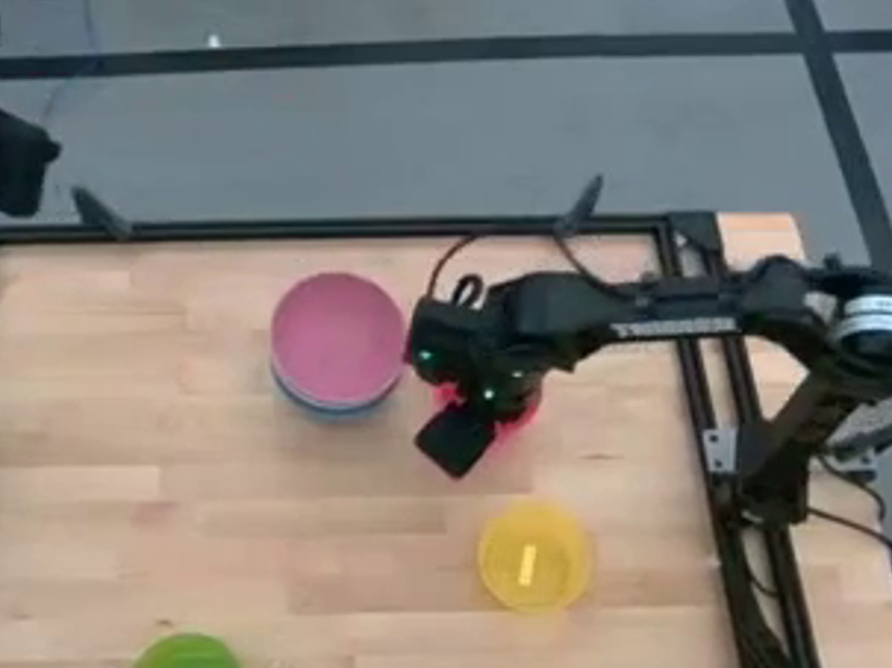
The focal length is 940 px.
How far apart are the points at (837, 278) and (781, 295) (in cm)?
6.8
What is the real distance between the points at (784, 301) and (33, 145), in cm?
53.6
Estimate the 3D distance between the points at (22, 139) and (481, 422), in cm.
53.4
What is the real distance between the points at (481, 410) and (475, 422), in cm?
1.3
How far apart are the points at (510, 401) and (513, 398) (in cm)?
0.4
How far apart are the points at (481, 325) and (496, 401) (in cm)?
10.3
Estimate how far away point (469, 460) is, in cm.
91.0
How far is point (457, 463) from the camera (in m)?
0.906
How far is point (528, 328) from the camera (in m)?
0.771
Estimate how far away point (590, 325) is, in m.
0.756
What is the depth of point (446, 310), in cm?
83.5
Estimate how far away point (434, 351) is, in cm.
84.8
